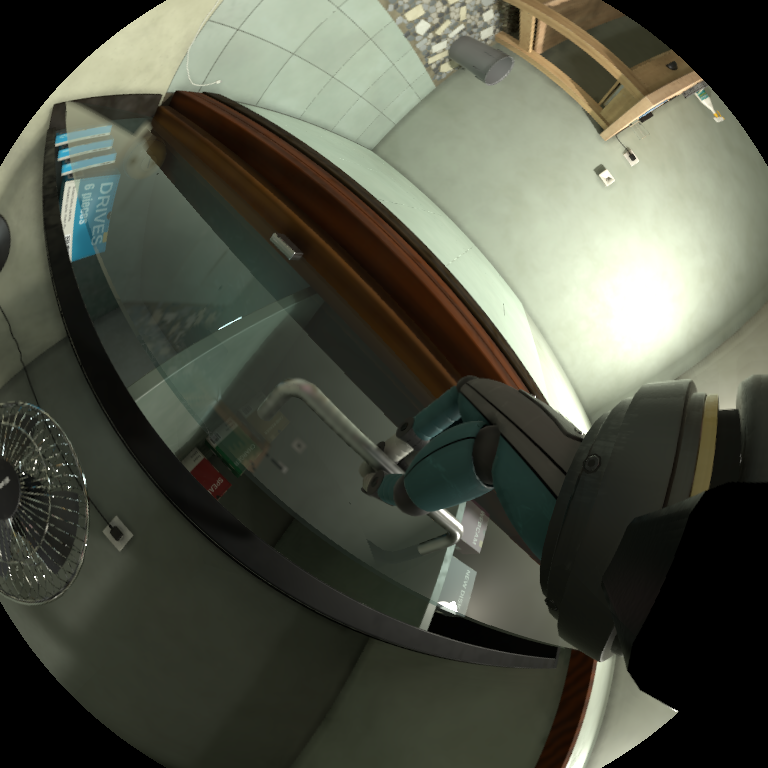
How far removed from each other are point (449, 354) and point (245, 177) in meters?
0.452

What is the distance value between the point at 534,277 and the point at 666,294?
3.185 ft

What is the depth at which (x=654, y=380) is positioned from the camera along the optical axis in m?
1.197

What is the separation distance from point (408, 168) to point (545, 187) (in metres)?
0.803

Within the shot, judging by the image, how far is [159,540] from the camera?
0.521 meters

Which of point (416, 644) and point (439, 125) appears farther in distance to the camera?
point (439, 125)

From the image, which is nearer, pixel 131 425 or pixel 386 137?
pixel 131 425

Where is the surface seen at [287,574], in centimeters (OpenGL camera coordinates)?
(-6.7, -13.3, -14.4)

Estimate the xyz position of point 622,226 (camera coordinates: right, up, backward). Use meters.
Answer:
(1.361, 0.899, -0.883)

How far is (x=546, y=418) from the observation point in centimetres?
6.4

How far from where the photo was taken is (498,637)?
0.390 metres

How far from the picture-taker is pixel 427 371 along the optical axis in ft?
1.248

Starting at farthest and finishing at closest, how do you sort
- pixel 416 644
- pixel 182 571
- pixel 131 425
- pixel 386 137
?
pixel 386 137
pixel 182 571
pixel 416 644
pixel 131 425

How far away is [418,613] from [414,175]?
5.970 feet

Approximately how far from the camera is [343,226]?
13.53 inches

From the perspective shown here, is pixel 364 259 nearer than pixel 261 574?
No

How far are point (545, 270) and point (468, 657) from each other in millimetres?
1677

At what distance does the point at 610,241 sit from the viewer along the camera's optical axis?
97.1 cm

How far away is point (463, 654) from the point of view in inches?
6.93

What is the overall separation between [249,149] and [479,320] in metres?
0.534

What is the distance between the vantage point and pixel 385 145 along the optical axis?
116.5 cm

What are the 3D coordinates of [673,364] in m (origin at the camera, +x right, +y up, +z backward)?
(2.043, 0.138, -1.067)

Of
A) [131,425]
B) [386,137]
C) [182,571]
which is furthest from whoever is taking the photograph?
[386,137]
